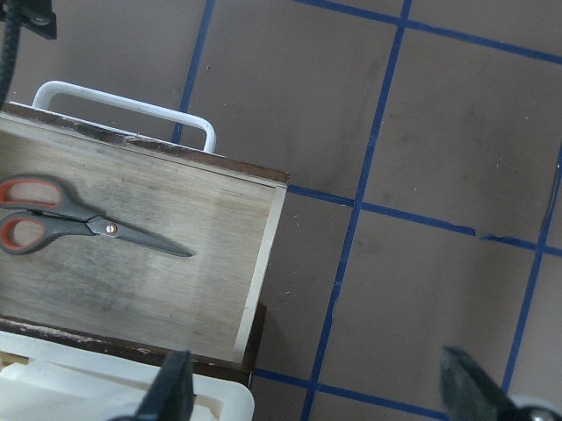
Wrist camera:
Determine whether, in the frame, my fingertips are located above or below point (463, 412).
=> above
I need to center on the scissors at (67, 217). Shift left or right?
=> left
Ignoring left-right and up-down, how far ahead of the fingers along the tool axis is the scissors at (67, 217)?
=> about 23.1 cm
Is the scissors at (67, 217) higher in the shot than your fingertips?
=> yes
